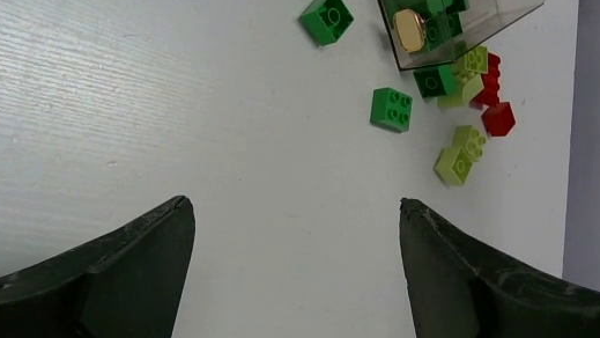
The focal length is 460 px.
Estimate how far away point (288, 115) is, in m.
0.373
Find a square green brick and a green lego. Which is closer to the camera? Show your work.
Square green brick: at (437, 82), depth ≈ 46.3 cm
Green lego: at (326, 19), depth ≈ 37.3 cm
Depths: 37.3 < 46.3
Closer to the camera: green lego
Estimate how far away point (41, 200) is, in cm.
26.0
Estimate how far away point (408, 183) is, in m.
0.468
